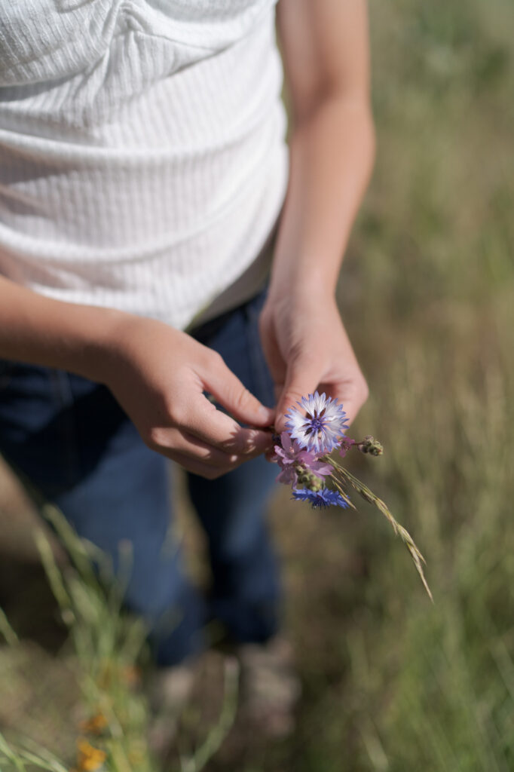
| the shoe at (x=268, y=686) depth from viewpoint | 5.3 feet. |
